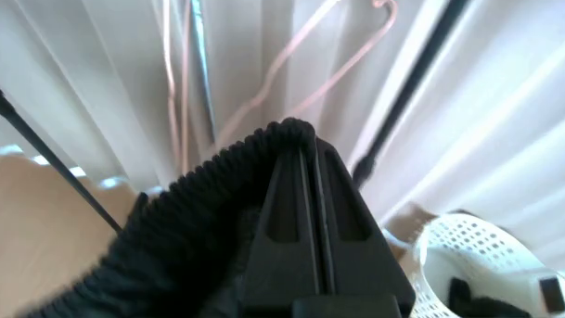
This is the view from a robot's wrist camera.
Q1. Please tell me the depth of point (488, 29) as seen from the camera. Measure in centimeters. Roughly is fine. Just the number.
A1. 52

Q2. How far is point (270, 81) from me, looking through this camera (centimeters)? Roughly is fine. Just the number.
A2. 71

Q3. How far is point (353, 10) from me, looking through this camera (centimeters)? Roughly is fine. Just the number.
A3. 54

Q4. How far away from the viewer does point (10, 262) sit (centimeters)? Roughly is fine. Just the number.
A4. 117

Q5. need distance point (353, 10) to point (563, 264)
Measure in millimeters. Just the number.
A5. 1295

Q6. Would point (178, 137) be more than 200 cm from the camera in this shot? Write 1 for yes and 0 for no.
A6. 0

